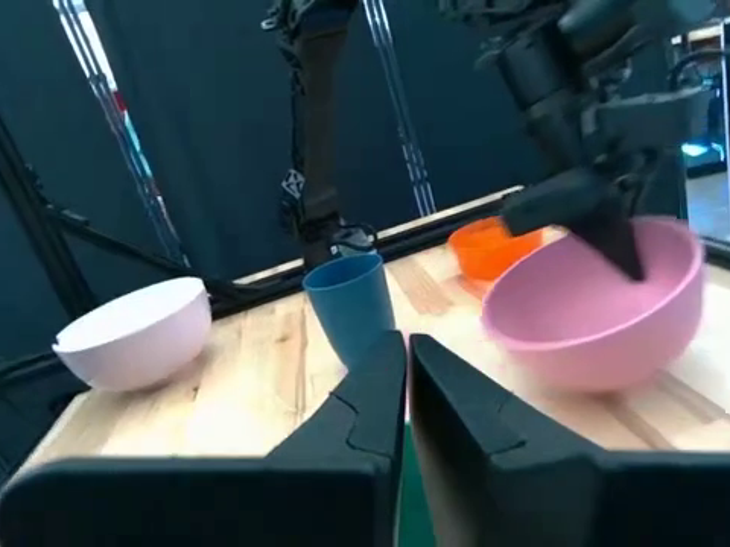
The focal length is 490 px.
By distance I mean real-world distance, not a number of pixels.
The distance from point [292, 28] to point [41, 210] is 458 millimetres.
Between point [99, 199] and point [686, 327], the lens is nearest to point [686, 327].
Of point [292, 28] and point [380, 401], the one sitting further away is point [292, 28].
